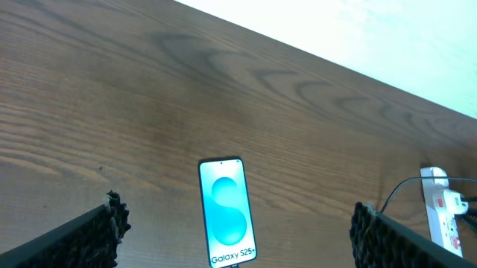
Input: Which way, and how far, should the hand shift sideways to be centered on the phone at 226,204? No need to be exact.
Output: 22 mm to the left
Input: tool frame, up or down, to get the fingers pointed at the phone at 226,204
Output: down
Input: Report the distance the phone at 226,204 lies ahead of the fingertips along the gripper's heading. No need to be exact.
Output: roughly 219 mm
